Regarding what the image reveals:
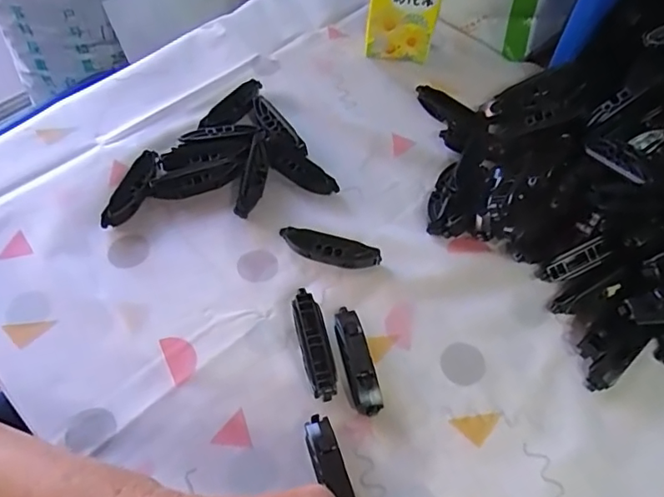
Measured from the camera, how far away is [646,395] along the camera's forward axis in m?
0.39

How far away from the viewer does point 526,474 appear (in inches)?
14.02

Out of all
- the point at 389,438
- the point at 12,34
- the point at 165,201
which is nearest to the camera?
the point at 389,438

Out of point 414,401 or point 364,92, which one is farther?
point 364,92

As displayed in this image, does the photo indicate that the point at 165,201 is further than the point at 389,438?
Yes

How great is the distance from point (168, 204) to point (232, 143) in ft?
0.25

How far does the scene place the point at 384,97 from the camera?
536 millimetres

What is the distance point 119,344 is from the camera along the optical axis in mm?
390

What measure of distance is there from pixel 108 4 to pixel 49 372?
2.344ft

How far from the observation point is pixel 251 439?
0.36 metres

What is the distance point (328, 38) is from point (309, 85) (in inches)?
2.64

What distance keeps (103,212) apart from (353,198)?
206mm

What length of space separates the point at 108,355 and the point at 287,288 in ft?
0.45

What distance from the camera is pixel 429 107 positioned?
52.0cm

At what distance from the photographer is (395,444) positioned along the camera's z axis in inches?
14.40

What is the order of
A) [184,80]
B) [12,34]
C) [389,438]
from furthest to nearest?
[12,34], [184,80], [389,438]

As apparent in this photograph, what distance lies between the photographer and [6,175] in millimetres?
463

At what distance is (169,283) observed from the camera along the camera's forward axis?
41.7cm

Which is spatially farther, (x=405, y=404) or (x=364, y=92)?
(x=364, y=92)

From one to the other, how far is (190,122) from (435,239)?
0.24 metres

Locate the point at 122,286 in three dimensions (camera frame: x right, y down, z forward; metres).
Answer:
(-0.160, 0.029, 0.415)

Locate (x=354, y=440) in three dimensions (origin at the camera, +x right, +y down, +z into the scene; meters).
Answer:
(0.015, 0.128, 0.362)

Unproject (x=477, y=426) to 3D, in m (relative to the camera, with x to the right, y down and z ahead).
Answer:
(0.100, 0.123, 0.375)
